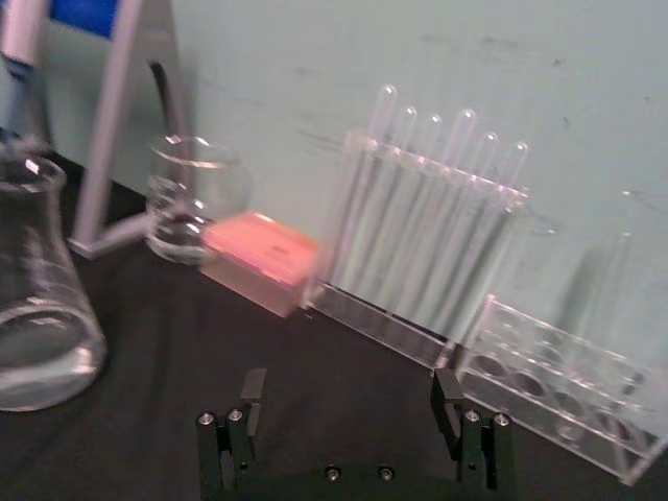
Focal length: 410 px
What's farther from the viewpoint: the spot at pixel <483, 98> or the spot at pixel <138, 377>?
the spot at pixel <483, 98>
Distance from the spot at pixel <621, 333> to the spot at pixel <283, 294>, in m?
0.316m
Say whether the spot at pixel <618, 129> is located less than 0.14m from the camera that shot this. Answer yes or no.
no
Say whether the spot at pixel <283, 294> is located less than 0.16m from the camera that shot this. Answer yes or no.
no
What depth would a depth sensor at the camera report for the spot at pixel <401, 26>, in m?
0.368m
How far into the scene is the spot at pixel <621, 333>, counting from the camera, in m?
0.373m
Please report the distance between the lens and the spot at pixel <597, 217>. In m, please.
0.352m
